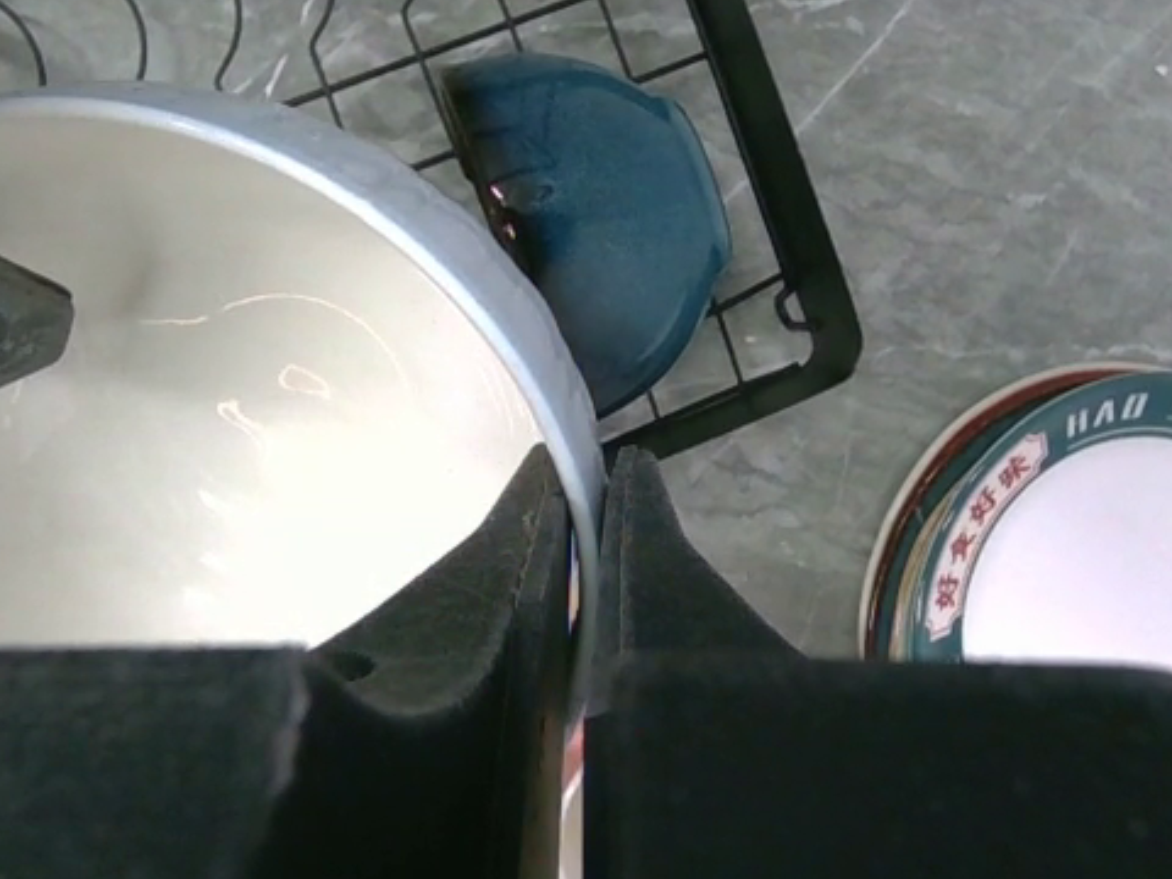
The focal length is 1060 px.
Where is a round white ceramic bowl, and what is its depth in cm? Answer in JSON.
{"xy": [201, 489], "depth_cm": 17.6}
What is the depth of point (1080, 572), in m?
0.421
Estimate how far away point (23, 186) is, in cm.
13.7
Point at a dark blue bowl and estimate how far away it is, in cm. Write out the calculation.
Pixel: (575, 142)
Endpoints: (521, 54), (687, 341)
Size in the image = sqrt((687 - 521)^2 + (341 - 54)^2) = 332 px
True size ≈ 10.1 cm
Distance = focal length * true size / size in the image = 1060 * 10.1 / 332 = 32.2 cm
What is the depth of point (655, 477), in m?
0.126
